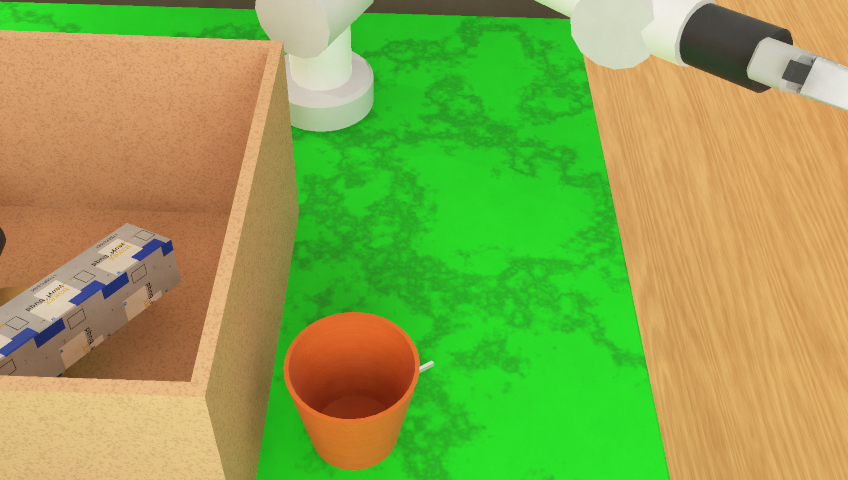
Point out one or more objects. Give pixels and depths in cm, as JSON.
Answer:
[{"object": "cup", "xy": [352, 386], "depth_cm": 62.8}]

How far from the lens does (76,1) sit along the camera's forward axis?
1.057 m

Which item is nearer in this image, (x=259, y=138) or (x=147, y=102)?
(x=259, y=138)

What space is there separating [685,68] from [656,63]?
0.071m

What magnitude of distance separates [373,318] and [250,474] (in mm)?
125

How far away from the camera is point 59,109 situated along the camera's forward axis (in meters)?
0.679

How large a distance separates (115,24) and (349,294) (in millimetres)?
450

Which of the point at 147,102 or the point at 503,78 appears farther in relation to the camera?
the point at 503,78

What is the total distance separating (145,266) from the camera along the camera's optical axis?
624 millimetres

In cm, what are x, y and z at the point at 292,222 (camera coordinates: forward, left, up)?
(72.5, 10.6, 1.4)

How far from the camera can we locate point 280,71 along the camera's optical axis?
2.079ft

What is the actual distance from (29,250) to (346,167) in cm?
27.0

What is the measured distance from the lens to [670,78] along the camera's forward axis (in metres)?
2.193

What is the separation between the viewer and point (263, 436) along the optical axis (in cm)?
61.4

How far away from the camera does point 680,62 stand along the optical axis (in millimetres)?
730

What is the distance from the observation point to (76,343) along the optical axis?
589 millimetres

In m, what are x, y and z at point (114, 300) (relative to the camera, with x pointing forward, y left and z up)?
(0.607, 0.208, -0.041)

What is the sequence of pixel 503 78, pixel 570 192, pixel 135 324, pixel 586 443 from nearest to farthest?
pixel 586 443 < pixel 135 324 < pixel 570 192 < pixel 503 78
